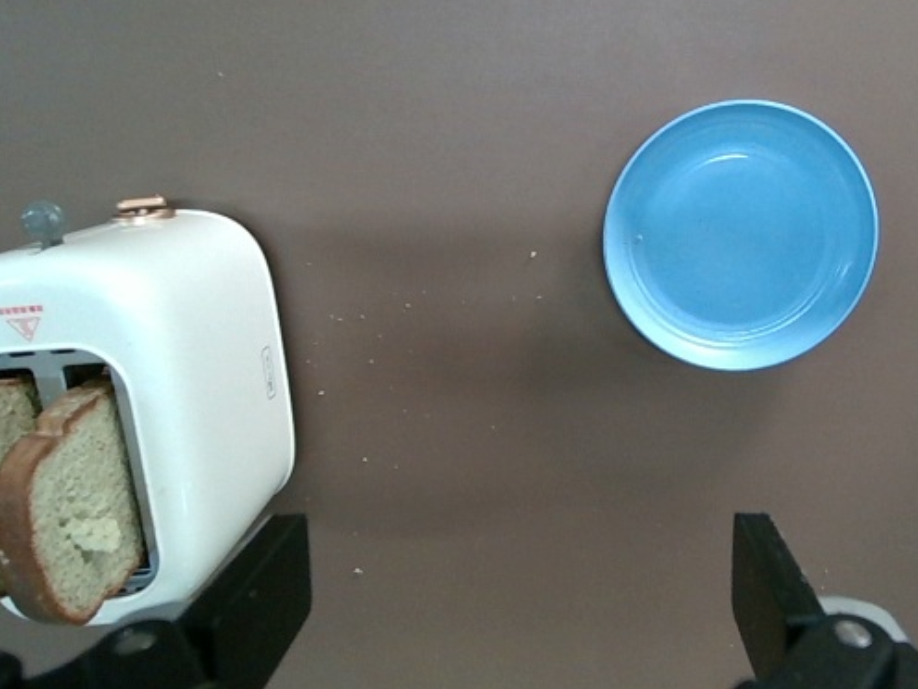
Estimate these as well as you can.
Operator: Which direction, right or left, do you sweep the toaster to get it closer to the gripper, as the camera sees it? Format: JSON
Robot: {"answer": "right"}
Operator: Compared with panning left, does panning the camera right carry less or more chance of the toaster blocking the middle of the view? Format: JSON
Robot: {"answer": "less"}
